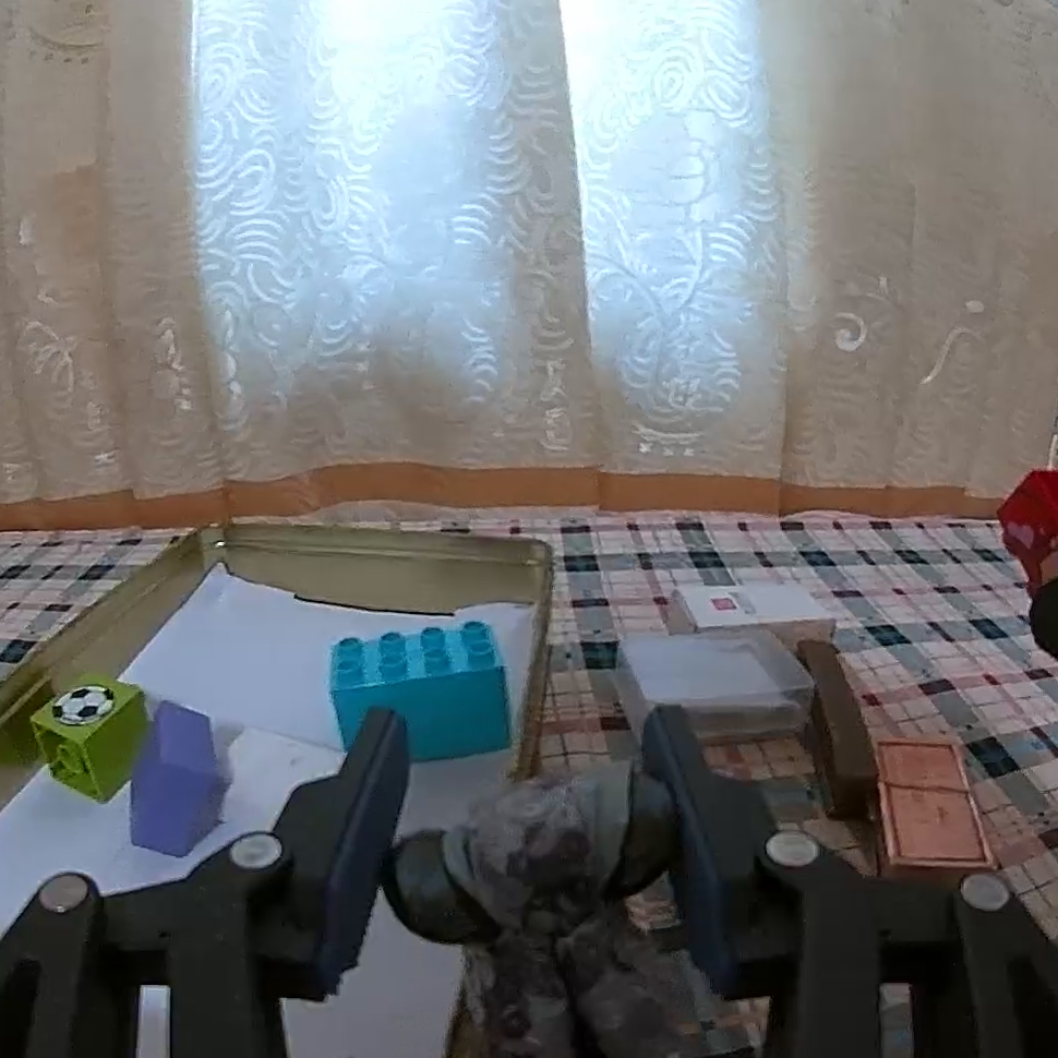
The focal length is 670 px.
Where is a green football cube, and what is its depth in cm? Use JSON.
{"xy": [84, 732], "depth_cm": 19.8}
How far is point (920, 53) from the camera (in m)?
0.335
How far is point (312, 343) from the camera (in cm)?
44.9
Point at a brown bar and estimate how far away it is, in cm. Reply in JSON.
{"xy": [842, 752], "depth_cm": 22.2}
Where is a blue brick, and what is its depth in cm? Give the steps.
Location: (442, 677)
Edge pixels: (334, 706), (506, 683)
Size in pixels = sqrt((506 - 334)**2 + (706 - 683)**2) = 174 px
True size ~ 6.3 cm
Distance = focal length * true size / size in pixels = 670 * 6.3 / 174 = 24.3 cm
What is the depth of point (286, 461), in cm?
47.5
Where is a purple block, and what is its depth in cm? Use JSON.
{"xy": [181, 781], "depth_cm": 17.9}
